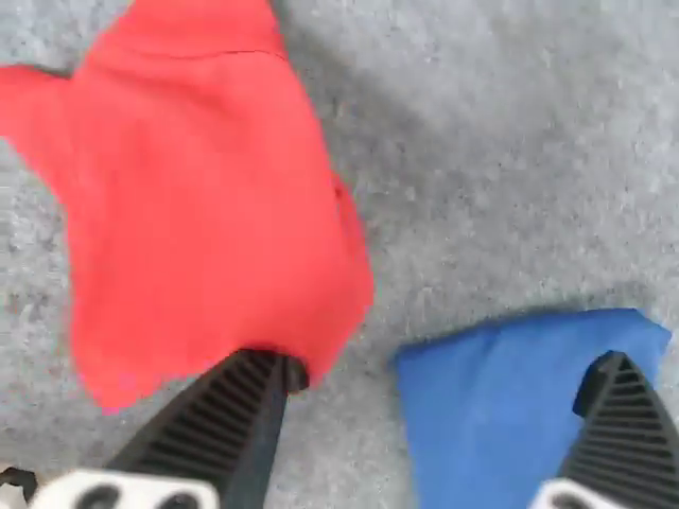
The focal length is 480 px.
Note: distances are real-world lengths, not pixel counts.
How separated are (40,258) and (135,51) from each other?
4.44 inches

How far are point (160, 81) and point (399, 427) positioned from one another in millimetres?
234

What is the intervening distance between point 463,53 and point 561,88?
0.063m

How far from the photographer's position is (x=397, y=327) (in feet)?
0.936

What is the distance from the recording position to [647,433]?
0.087m

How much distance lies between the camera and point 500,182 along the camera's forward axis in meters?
0.280

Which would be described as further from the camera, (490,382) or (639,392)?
(490,382)

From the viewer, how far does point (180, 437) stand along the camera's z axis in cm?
8.6

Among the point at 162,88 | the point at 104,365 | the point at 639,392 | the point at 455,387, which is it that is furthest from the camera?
the point at 455,387

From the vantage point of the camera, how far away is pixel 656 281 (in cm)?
31.3

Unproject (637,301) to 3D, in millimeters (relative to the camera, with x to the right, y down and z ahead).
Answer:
(188, 30, 313)

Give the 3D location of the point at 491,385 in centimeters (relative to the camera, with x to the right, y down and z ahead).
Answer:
(8.3, 7.6, 28.0)

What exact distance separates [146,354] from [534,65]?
257mm

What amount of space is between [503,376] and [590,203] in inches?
4.66

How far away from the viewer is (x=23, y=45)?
221 mm

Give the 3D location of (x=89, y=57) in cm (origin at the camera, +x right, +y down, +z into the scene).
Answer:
(-12.1, -9.2, 22.3)

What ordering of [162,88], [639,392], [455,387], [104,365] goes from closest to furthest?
[639,392], [162,88], [104,365], [455,387]

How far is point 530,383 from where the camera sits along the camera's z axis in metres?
0.282

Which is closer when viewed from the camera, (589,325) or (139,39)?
(139,39)

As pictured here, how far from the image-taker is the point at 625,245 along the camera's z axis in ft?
0.996

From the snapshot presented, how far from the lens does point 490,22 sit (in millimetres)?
260

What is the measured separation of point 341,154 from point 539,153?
118mm

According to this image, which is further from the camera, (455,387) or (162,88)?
(455,387)
